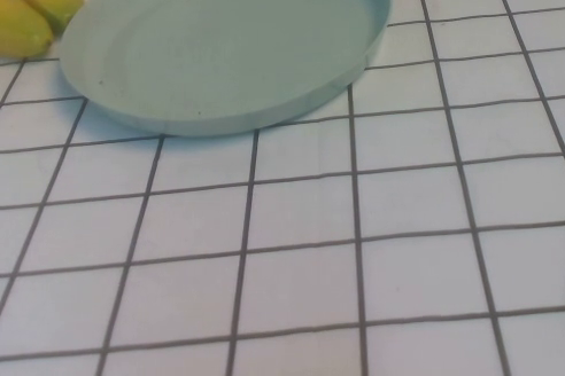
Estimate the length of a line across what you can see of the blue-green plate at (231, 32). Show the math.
Physical size ≈ 19.5 cm
Opposite edges: (61, 69), (391, 6)
Size in the image = √((391 - 61)² + (69 - 6)²) = 336 px
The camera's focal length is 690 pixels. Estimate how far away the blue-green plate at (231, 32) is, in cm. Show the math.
Depth = focal length · physical size / size in the image = 690 · 19.5 / 336 = 40.0 cm
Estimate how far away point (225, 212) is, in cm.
32.8
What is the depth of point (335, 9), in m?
0.45
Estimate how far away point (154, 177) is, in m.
0.35
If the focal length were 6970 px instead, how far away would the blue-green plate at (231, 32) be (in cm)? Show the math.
Depth = focal length · physical size / size in the image = 6970 · 19.5 / 336 = 404.5 cm
